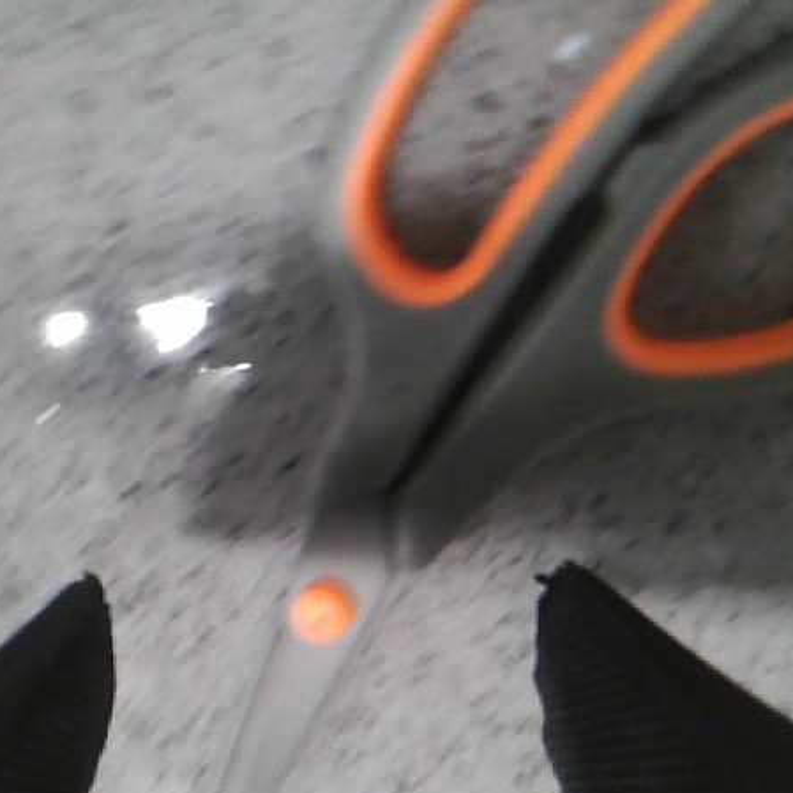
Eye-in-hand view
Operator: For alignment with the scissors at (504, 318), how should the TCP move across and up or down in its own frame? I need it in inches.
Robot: 1.0 inches to the right, 1.5 inches up
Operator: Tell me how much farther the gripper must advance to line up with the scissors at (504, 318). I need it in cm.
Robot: 2.3 centimeters
